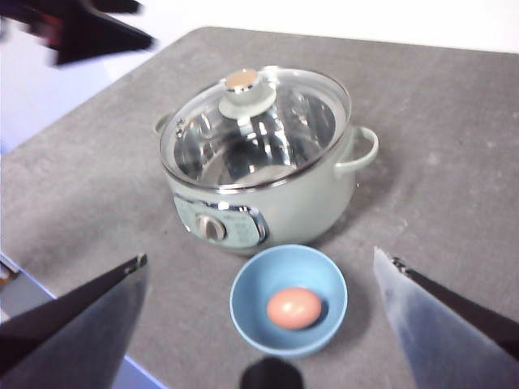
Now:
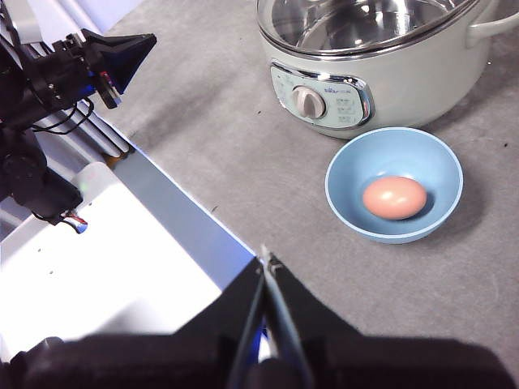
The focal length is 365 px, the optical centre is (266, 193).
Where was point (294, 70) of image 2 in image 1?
[196, 201]
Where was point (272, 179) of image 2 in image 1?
[179, 300]
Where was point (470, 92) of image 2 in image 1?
[346, 210]
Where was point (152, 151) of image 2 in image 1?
[47, 279]
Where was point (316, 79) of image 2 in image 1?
[215, 208]
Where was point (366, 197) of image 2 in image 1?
[270, 309]
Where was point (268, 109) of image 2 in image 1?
[174, 229]
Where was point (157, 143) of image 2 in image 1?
[54, 270]
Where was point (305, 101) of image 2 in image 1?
[207, 227]
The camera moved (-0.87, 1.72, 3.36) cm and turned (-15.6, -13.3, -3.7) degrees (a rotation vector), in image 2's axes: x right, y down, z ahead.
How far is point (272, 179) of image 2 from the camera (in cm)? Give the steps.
Same point in image 1: (179, 300)
Lens distortion: small
Corrected for the turn = (179, 300) rotated by (15.6, 13.3, 3.7) degrees = (264, 193)
Shift in y = 193 - 179 = 14 px
Pixels from centre = 193 - 193 = 0 px
Depth = (focal length * move down - pixels from centre * move ahead) / shift = (365 * 1.72 - 0 * 3.36) / 14 = (627.8 - 0) / 14 = 627.8 / 14 = 44.8 cm
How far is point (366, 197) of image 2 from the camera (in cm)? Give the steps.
Same point in image 1: (270, 309)
Lens distortion: small
Corrected for the turn = (270, 309) rotated by (15.6, 13.3, 3.7) degrees = (350, 210)
Shift in x = 350 - 366 = -16 px
Pixels from centre = 350 - 266 = 84 px
Depth = (focal length * move right - pixels from centre * move ahead) / shift = (365 * (-0.87) - 84 * 3.36) / (-16) = (-317.55 - 282.24) / (-16) = -599.79 / (-16) = 37.5 cm
